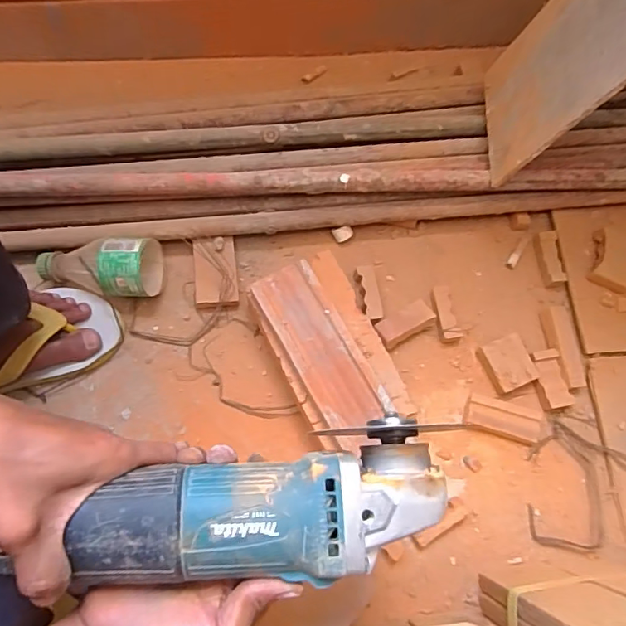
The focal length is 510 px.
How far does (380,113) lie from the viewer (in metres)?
0.60

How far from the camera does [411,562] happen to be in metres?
0.49

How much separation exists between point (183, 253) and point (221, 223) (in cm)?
6.2

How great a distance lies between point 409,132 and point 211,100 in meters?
0.23

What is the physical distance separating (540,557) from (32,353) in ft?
1.74

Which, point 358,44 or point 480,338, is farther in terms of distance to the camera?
point 358,44

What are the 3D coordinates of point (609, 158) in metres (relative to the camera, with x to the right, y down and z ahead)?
(0.331, -0.171, 0.590)

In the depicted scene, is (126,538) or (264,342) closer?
(126,538)

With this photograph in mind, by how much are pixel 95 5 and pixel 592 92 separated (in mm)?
513

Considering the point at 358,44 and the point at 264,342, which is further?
the point at 358,44

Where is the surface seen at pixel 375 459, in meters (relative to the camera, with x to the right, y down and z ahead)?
(0.034, 0.083, 0.285)

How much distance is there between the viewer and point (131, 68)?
648 millimetres

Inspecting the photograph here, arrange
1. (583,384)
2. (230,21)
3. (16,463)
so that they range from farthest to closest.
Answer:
(230,21) → (583,384) → (16,463)

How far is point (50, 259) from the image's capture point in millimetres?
529

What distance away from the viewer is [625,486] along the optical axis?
0.53 meters

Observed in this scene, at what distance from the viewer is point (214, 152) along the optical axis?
57.1 centimetres

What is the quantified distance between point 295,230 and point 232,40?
256 mm

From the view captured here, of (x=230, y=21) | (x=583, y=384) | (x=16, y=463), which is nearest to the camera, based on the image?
(x=16, y=463)

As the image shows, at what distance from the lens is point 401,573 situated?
1.604 feet

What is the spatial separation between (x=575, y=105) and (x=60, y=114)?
52.4 centimetres

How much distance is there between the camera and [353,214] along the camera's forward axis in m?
0.57

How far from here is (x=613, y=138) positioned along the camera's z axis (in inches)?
24.27

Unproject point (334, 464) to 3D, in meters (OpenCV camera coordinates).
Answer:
(0.011, 0.082, 0.270)
